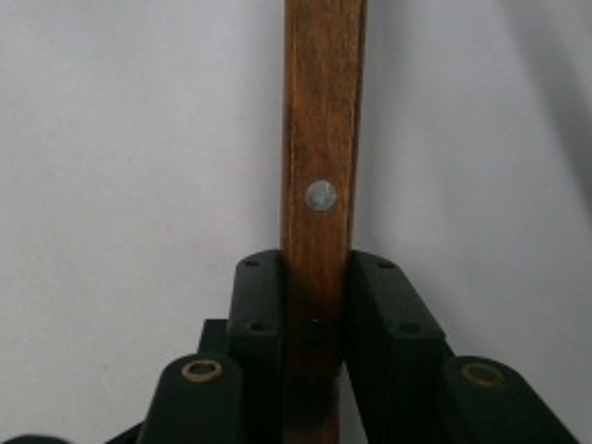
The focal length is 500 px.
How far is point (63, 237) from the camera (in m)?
0.12
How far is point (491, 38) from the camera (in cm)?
11.4
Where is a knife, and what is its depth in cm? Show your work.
Pixel: (320, 151)
Endpoints: (282, 253), (347, 254)
Size in pixels = sqrt((347 - 282)^2 + (254 - 253)^2) = 65 px
Physical size: about 1.1 cm
Distance = focal length * physical size / size in pixels = 500 * 1.1 / 65 = 8.5 cm
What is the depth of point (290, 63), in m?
0.08
